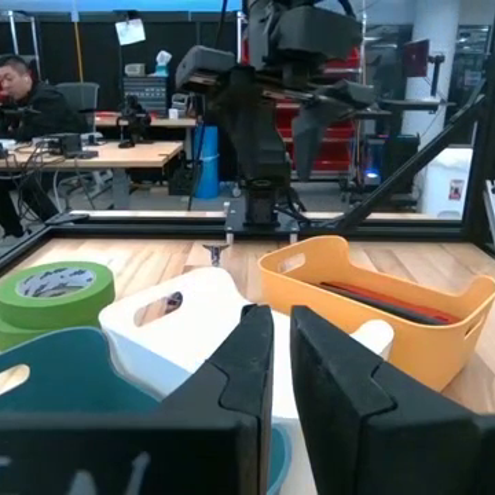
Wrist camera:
the green tape roll at (54, 296) forward offset from fingertips along the gripper's pointing direction:
31.1 cm
L/R offset from the jaws to the green tape roll at (54, 296):
left by 20.3 cm
